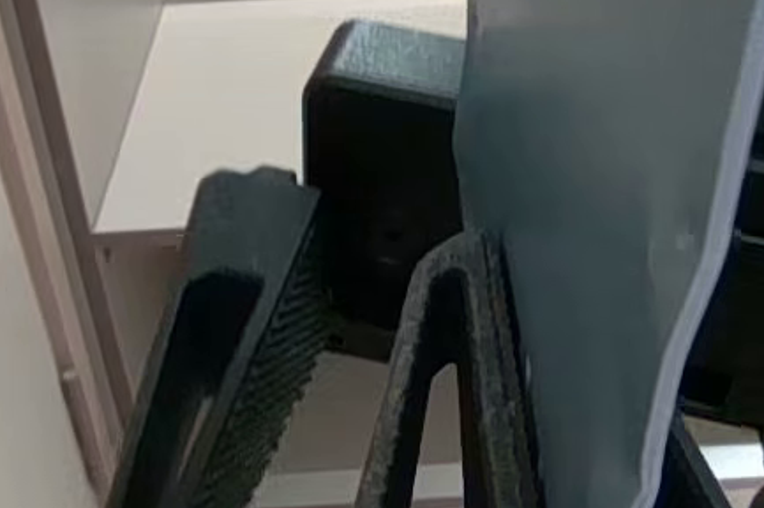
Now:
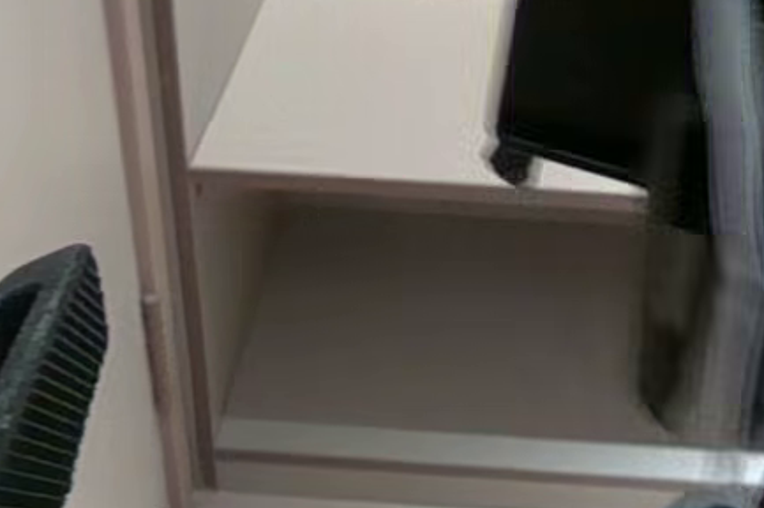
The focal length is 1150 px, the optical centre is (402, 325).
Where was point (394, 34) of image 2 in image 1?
[293, 60]
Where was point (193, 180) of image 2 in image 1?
[99, 245]
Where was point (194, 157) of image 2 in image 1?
[97, 221]
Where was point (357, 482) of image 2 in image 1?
out of view
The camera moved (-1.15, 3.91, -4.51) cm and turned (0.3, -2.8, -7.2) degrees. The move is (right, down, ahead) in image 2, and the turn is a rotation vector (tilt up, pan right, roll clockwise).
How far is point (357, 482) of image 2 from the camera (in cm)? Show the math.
Same point in image 1: out of view, so can't triangulate
Depth by eye: about 130.2 cm
